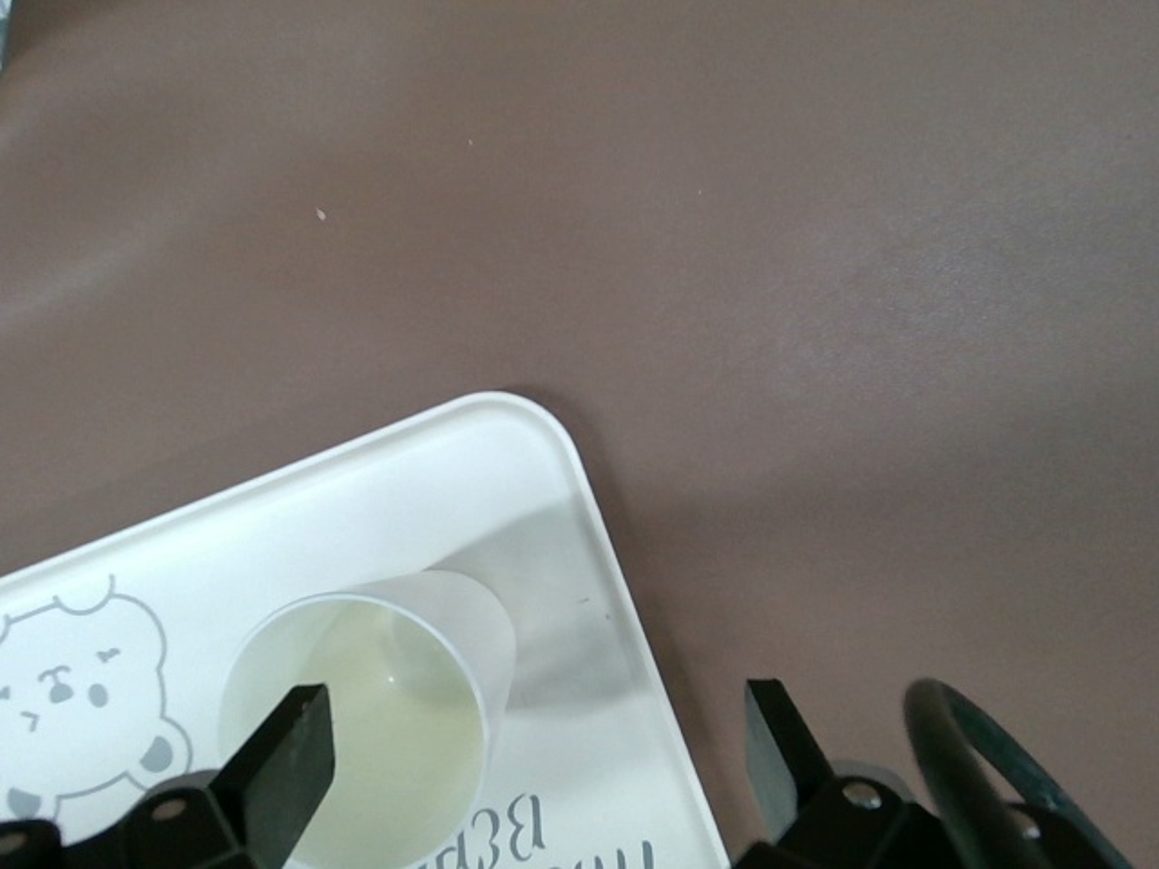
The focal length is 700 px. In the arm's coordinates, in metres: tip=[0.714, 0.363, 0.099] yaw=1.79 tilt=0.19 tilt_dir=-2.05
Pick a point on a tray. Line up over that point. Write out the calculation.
Tray: at (473, 487)
Where the gripper would land: (589, 599)
Error right in the image ~ -0.044 m
Error up in the image ~ 0.042 m
Image right, in the arm's axes = (cos(yaw), sin(yaw)) = (cos(1.79), sin(1.79)) = (-0.217, 0.976)
Image up, in the arm's axes = (-sin(yaw), cos(yaw)) = (-0.976, -0.217)
Move = error right * image right + error up * image up = -0.044 * (-0.217, 0.976) + 0.042 * (-0.976, -0.217) = (-0.031, -0.052) m
New position = tip + move = (0.714, 0.363) + (-0.031, -0.052) = (0.683, 0.311) m
Distance to move = sqrt((-0.031)**2 + (-0.052)**2) = 0.061 m
Already lined up (within 0.02 m)? 0.061 >= 0.02, so no
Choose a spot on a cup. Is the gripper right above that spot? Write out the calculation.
Cup: at (411, 652)
Where the gripper would land: (589, 599)
Error right in the image ~ -0.066 m
Error up in the image ~ -0.019 m
Image right, in the arm's axes = (cos(yaw), sin(yaw)) = (cos(1.79), sin(1.79)) = (-0.217, 0.976)
Image up, in the arm's axes = (-sin(yaw), cos(yaw)) = (-0.976, -0.217)
Move = error right * image right + error up * image up = -0.066 * (-0.217, 0.976) + (-0.019) * (-0.976, -0.217) = (0.033, -0.060) m
New position = tip + move = (0.714, 0.363) + (0.033, -0.060) = (0.747, 0.303) m
Distance to move = sqrt(0.033**2 + (-0.060)**2) = 0.068 m
Lined up (within 0.02 m)? 0.068 >= 0.02, so no
